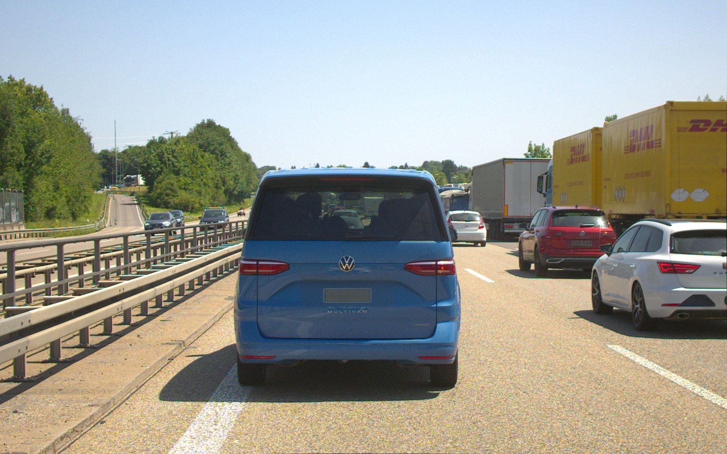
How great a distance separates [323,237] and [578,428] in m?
2.58

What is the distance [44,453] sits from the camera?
763cm

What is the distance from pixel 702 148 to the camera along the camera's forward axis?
30.1 m

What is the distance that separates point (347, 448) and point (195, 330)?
738 cm

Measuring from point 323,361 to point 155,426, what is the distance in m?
1.60

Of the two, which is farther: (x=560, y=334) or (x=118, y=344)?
(x=560, y=334)

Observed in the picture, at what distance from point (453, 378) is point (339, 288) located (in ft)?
3.79

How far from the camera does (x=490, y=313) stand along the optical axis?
18.9 meters

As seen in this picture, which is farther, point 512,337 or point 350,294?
point 512,337

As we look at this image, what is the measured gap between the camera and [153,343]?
45.8 feet

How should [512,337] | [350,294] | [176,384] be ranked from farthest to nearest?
1. [512,337]
2. [176,384]
3. [350,294]

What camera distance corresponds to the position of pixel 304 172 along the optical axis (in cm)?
1076

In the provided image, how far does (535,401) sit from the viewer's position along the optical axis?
34.2ft

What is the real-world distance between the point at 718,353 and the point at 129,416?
23.4 ft

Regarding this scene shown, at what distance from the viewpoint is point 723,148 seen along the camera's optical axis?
3012 centimetres

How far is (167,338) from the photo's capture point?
14552 millimetres

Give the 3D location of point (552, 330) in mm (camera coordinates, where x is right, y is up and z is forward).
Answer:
(2417, -1353, 16382)

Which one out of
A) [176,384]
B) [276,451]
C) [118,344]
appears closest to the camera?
[276,451]

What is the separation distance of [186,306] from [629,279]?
20.8 feet

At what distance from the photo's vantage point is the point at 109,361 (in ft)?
40.3

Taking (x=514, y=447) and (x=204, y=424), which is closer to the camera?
(x=514, y=447)

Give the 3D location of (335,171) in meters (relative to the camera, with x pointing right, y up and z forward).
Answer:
(-0.22, 0.43, 10.98)

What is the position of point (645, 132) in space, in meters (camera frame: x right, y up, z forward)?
(7.33, 2.31, 33.41)
